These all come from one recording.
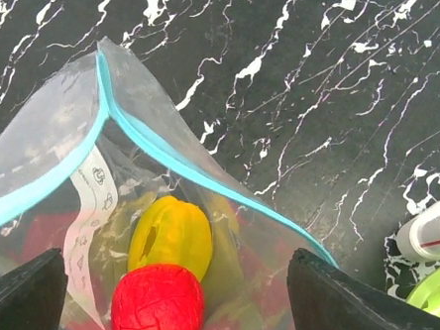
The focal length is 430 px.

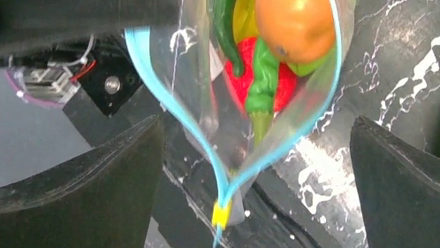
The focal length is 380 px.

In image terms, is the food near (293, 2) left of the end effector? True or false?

false

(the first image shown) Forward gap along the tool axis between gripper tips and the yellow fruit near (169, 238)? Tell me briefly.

Approximately 3.9in.

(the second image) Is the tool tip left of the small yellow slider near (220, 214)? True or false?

false

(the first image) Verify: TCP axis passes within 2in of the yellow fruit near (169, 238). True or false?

false

